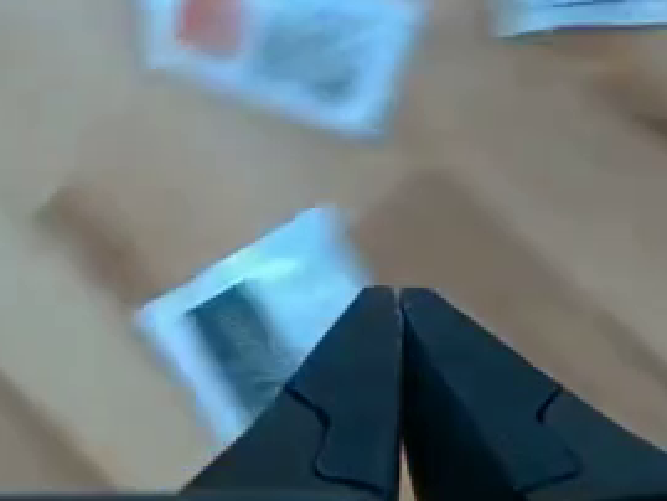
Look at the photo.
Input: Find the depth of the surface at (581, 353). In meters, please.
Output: 0.197 m
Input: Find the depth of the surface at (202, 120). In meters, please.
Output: 0.202 m
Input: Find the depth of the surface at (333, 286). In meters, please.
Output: 0.207 m
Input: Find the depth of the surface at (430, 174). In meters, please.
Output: 0.193 m
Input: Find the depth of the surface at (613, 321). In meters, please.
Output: 0.193 m
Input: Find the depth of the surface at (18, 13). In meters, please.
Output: 0.205 m
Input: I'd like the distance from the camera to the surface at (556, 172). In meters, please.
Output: 0.186 m
